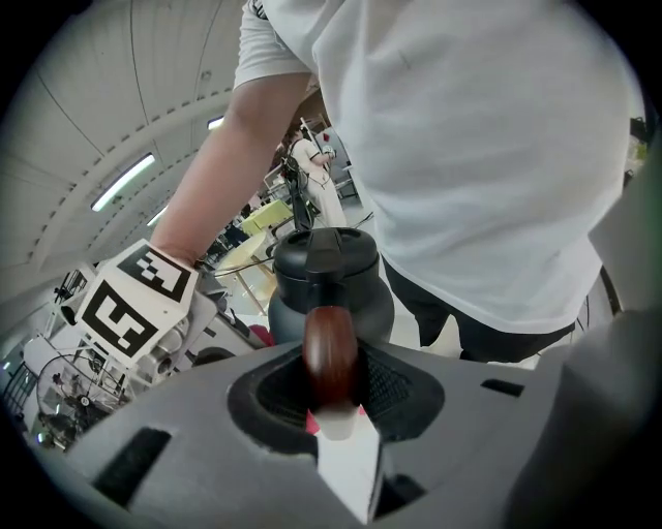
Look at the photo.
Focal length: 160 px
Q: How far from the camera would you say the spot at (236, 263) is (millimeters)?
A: 1166 mm, roughly.
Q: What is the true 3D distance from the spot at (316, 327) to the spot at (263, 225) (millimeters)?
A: Somewhere around 2573 mm.
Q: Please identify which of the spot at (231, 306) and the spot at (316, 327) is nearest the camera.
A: Should be the spot at (316, 327).
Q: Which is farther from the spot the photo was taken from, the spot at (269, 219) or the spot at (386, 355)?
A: The spot at (269, 219), by depth.
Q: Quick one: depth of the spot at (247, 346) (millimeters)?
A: Estimated at 128 mm.
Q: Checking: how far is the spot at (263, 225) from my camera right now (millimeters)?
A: About 2340 mm.
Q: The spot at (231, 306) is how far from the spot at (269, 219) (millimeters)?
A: Close to 1532 mm.
